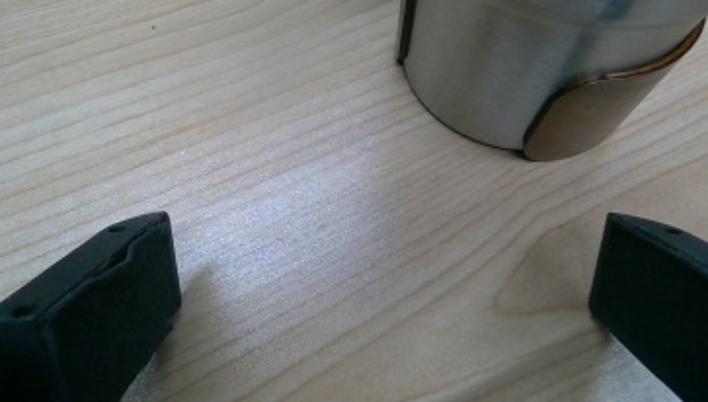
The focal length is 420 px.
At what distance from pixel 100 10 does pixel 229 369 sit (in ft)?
0.406

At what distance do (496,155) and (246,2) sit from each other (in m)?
0.095

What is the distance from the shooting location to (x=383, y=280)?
0.100m

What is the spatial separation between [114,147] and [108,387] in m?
0.071

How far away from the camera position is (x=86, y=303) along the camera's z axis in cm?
6.0

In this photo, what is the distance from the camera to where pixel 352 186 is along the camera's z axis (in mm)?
110

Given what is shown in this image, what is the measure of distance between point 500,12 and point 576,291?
65 millimetres

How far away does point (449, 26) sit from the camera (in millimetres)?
97

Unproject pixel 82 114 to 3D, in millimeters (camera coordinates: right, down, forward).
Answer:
(-77, -25, 118)

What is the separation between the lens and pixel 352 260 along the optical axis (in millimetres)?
101

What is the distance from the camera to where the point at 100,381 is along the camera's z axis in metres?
0.063

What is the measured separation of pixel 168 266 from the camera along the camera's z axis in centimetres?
8.1

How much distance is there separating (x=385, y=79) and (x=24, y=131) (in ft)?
0.339

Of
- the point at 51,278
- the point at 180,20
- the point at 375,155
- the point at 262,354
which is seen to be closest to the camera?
the point at 51,278

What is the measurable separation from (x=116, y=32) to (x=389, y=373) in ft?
0.429

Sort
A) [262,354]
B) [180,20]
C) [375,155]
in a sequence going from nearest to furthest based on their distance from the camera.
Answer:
[262,354] → [375,155] → [180,20]

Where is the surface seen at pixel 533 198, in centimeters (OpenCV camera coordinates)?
(4.6, -0.1, 11.0)

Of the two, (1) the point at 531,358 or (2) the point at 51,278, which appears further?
(1) the point at 531,358

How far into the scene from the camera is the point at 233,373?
0.293 ft

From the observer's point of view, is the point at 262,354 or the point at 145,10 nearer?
the point at 262,354

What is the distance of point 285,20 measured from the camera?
0.137 metres

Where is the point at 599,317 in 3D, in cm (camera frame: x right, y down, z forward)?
(5.4, 2.6, 9.5)

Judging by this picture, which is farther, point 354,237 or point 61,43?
point 61,43
